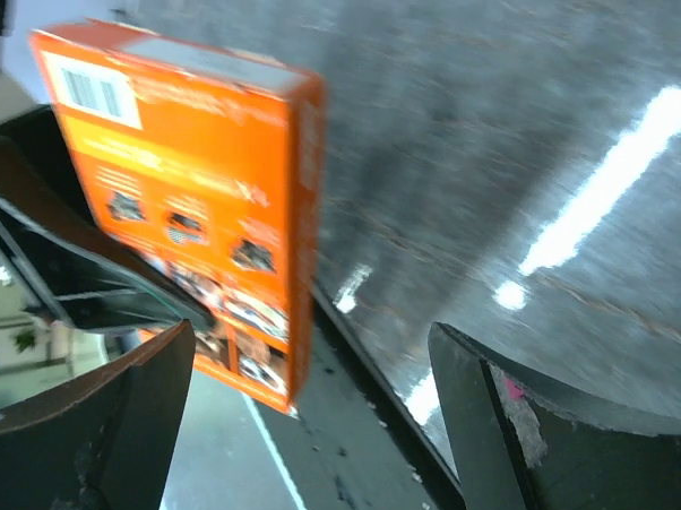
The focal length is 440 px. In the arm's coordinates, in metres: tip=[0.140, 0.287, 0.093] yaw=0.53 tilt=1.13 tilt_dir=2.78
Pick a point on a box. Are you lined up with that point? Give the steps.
Box: pixel (195, 140)
Where the gripper would land if it went straight down: (458, 307)
Error right in the picture: about -0.020 m
Error up in the picture: about 0.064 m
Picture right, in the arm's axes = (cos(yaw), sin(yaw)) = (cos(0.53), sin(0.53)) = (0.863, 0.506)
Picture up, in the arm's axes = (-sin(yaw), cos(yaw)) = (-0.506, 0.863)
Move = error right * picture right + error up * picture up = -0.020 * (0.863, 0.506) + 0.064 * (-0.506, 0.863) = (-0.050, 0.045) m
Target = tip + move = (0.140, 0.287) + (-0.050, 0.045) = (0.090, 0.332) m
Length of the move = sqrt((-0.050)^2 + 0.045^2) = 0.067 m
Lined up (within 0.02 m)? 0.067 >= 0.02, so no
